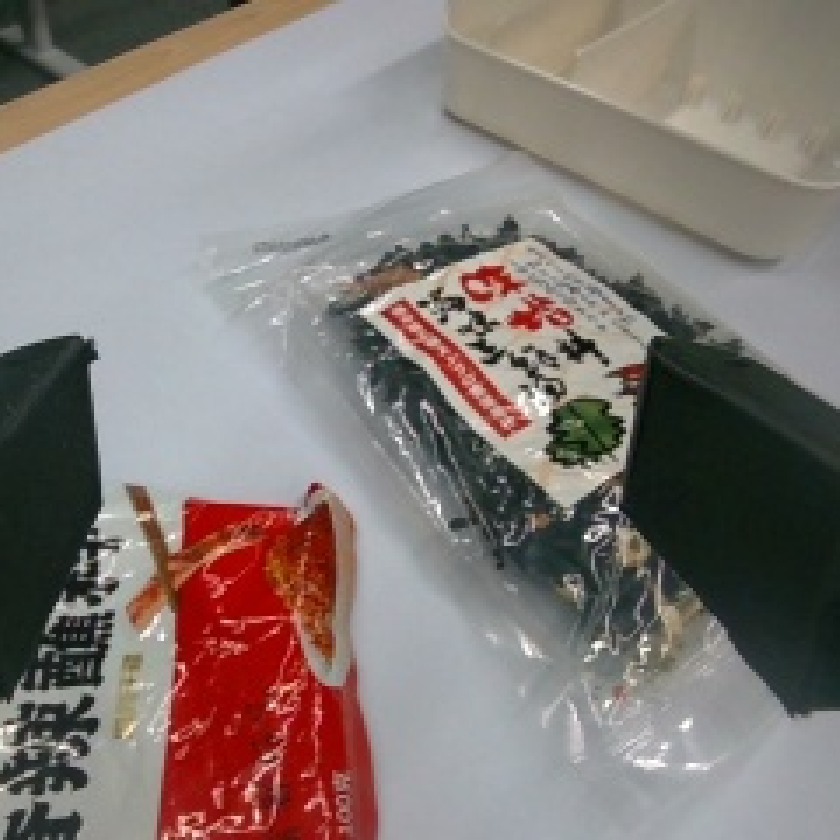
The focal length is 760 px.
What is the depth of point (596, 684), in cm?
22.6
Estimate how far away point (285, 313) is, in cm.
32.5
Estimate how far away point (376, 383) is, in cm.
29.4
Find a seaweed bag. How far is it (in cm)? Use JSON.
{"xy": [453, 306], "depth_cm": 31.7}
